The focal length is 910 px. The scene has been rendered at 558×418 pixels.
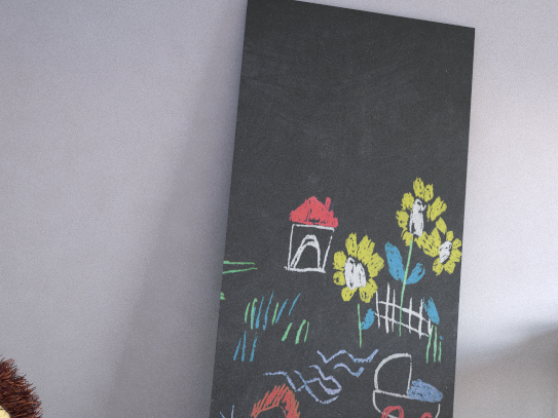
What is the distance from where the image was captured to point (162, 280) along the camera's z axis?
11.7ft

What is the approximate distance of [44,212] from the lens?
3.52m

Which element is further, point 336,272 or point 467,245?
point 467,245

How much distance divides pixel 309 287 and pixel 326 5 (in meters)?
1.14

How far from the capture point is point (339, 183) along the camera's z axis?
361cm

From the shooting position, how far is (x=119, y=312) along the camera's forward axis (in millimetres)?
3541

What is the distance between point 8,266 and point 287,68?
133 cm

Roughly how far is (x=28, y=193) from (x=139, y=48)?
2.33ft

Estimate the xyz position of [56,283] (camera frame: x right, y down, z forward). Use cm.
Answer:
(-86, 29, 351)

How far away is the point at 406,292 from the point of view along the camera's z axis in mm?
3583

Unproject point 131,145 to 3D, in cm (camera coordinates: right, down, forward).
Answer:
(-58, -25, 359)

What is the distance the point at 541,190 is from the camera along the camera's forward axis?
3849mm

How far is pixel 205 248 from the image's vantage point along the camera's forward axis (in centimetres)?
361

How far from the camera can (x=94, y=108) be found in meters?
3.57

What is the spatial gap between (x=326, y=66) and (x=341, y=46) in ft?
0.35

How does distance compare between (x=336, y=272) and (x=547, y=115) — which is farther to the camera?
(x=547, y=115)

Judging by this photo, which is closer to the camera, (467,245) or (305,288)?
(305,288)

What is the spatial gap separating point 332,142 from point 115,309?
1076mm

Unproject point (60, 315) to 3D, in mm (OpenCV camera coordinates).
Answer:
(-842, 412, 3506)

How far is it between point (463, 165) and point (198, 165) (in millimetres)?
1075

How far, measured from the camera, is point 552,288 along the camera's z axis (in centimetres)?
383
